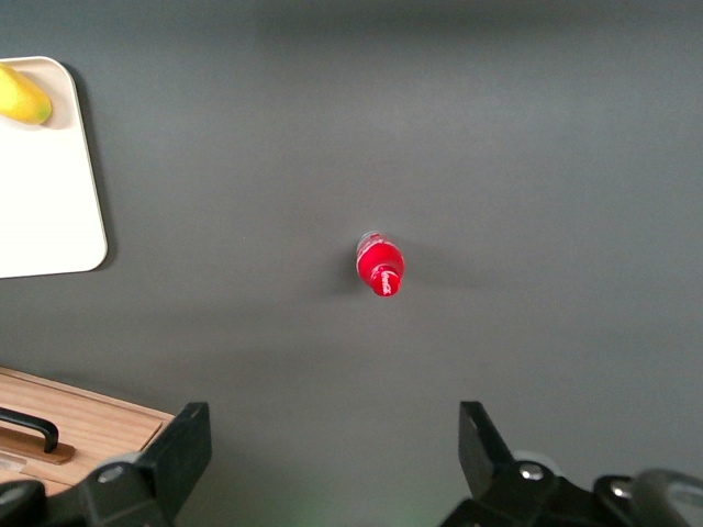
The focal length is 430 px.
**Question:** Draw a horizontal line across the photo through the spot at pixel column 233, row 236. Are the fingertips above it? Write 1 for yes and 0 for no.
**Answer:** 0

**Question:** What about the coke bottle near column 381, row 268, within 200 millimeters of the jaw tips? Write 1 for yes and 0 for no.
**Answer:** 0

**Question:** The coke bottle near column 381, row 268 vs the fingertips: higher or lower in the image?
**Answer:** higher

